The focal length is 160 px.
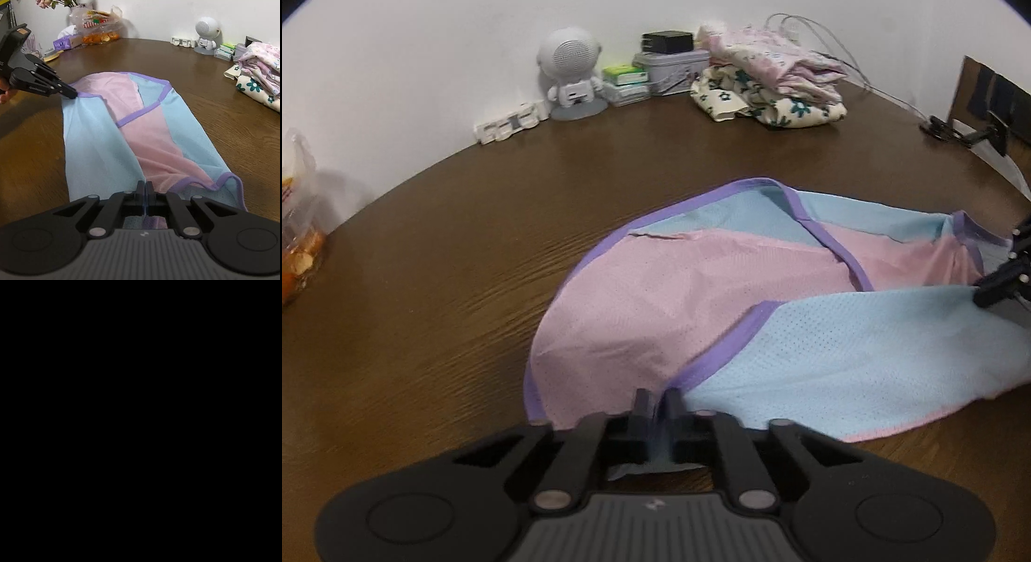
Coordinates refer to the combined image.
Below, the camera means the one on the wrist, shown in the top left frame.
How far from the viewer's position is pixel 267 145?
0.19 metres

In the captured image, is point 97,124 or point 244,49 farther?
point 244,49

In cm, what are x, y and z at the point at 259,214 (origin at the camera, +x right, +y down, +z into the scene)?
(13.3, 8.2, 12.9)

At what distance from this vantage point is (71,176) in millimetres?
190

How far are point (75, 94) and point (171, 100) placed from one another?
191mm

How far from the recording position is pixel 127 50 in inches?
20.12

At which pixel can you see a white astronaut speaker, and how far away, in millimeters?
(206, 35), 397 millimeters

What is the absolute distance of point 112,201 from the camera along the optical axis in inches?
3.25

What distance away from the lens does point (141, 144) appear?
0.21 m

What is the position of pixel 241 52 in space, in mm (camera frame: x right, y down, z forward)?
(296, -266, 355)

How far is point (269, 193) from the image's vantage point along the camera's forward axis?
5.58 inches

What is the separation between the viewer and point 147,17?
0.54 meters

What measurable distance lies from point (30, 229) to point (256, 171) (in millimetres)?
229

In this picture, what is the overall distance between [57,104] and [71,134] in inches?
5.13

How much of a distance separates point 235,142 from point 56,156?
0.861 ft

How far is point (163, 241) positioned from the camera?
4.9 cm

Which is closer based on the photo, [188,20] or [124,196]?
[124,196]

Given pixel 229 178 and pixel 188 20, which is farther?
pixel 188 20
